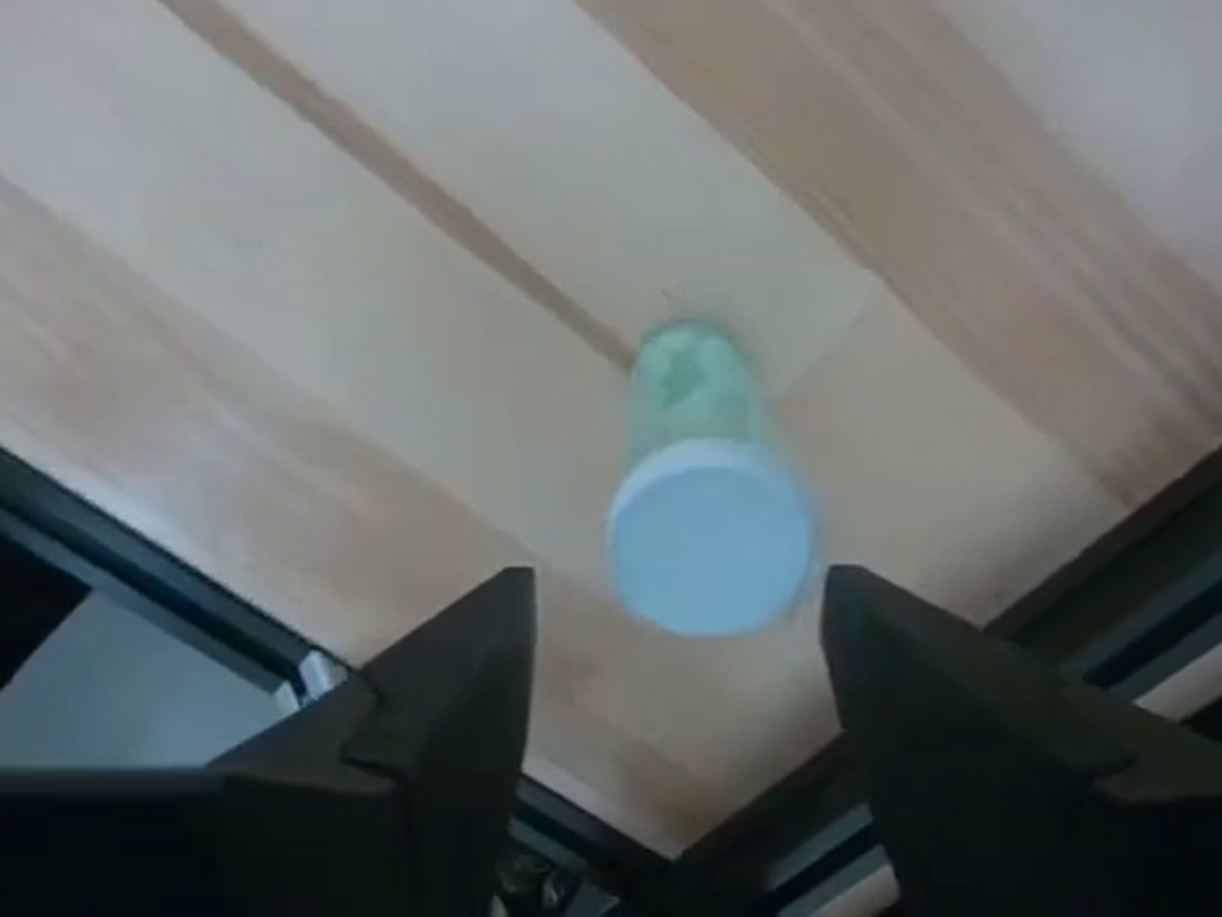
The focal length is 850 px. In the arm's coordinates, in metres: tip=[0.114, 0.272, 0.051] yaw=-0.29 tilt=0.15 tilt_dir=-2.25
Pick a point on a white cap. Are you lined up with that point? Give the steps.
White cap: at (711, 510)
Where the gripper would land: (682, 595)
Error right in the picture ≈ 0.003 m
Error up in the picture ≈ 0.015 m
Picture right, in the arm's axes = (cos(yaw), sin(yaw)) = (cos(-0.29), sin(-0.29)) = (0.958, -0.286)
Picture up, in the arm's axes = (-sin(yaw), cos(yaw)) = (0.286, 0.958)
Move = error right × picture right + error up × picture up = 0.003 × (0.958, -0.286) + 0.015 × (0.286, 0.958) = (0.007, 0.014) m
Goal = tip + move = (0.114, 0.272) + (0.007, 0.014) = (0.121, 0.286) m
Distance to move = √(0.007² + 0.014²) = 0.016 m
Lined up (within 0.02 m)? 0.016 < 0.02, so yes
